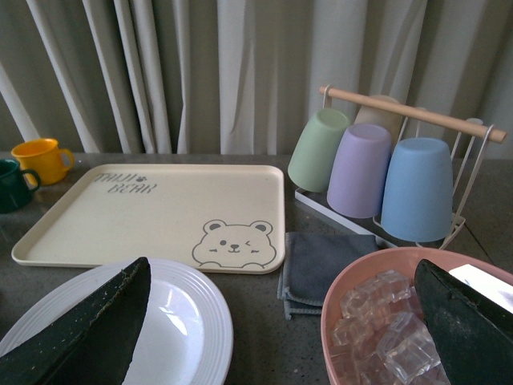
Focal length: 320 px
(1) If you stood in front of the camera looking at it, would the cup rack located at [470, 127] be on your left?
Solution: yes
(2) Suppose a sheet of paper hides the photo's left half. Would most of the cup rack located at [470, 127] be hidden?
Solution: no
